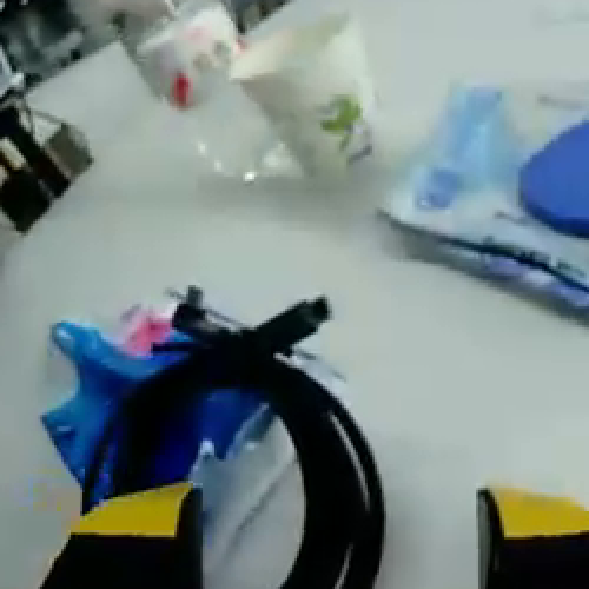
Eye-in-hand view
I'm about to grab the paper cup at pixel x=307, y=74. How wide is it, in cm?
5.5 centimetres
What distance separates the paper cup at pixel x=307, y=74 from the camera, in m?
0.218 metres
